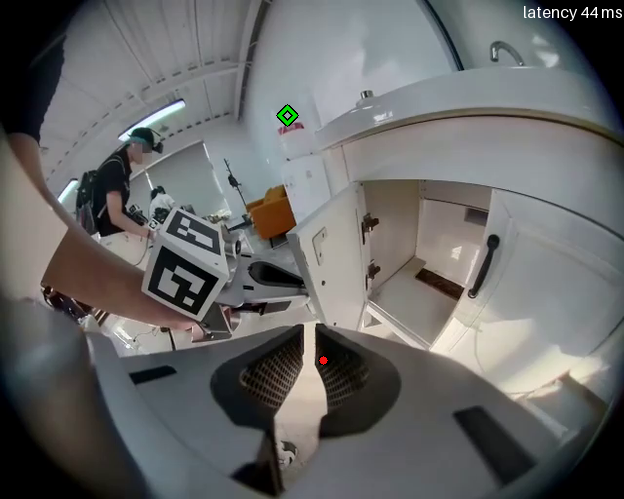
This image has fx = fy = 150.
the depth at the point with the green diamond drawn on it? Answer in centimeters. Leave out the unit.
88.3

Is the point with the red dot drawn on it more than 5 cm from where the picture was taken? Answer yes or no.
yes

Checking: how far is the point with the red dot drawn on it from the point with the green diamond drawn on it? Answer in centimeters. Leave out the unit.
137.4

